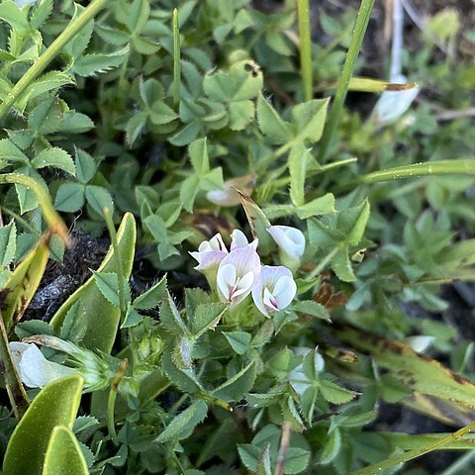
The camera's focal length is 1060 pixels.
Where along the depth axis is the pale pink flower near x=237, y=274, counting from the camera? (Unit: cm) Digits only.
20.0
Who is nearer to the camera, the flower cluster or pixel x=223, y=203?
flower cluster
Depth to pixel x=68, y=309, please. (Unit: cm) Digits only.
20.3
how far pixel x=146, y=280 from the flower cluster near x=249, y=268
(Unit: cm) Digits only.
3.7
